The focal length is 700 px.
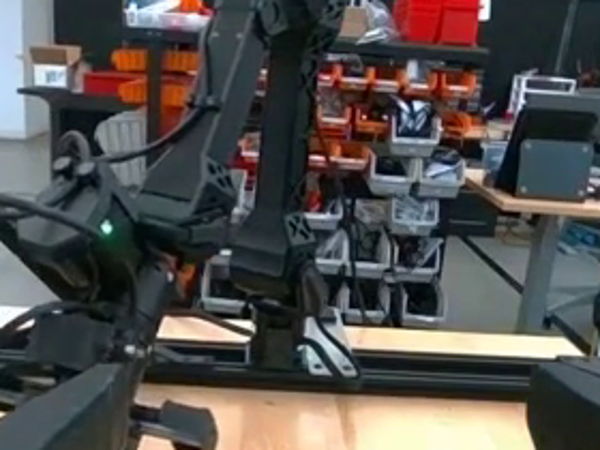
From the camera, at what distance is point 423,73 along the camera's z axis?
2.262 m

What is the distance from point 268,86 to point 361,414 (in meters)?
0.327

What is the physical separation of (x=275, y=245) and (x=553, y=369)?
56.5 cm

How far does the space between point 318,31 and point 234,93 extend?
5.04 inches

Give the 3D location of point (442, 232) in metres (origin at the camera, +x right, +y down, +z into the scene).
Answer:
(0.488, 0.030, 2.434)

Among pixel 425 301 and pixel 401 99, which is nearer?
pixel 401 99

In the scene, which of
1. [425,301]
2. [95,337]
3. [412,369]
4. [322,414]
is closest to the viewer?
[95,337]

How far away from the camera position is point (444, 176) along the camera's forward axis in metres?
2.306

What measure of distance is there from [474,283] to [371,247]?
127.5 centimetres

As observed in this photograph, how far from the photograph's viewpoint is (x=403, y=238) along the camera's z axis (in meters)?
2.416

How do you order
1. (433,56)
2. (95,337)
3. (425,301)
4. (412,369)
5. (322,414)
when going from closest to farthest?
(95,337), (322,414), (412,369), (433,56), (425,301)

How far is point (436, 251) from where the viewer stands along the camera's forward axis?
2.424 m

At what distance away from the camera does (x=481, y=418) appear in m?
0.685

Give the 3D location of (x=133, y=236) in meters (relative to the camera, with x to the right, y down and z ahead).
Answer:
(-0.119, 0.009, 0.488)

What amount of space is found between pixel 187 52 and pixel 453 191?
3.628 feet

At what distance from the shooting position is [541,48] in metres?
5.048

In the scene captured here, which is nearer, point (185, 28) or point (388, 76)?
point (388, 76)

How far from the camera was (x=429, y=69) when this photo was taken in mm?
2267

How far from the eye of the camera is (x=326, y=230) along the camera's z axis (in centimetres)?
237.2

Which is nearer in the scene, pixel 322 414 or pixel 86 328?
pixel 86 328

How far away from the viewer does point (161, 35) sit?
259.8cm

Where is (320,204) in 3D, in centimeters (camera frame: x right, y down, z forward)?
(6.6, -6.7, 241.4)

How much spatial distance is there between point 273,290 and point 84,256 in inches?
10.18
